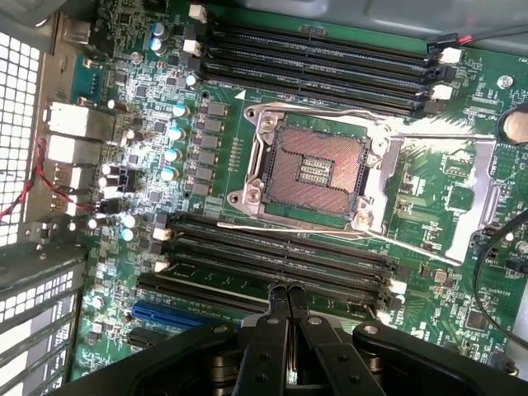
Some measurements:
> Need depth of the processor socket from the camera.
20.6 centimetres
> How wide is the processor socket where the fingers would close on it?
6.1 centimetres
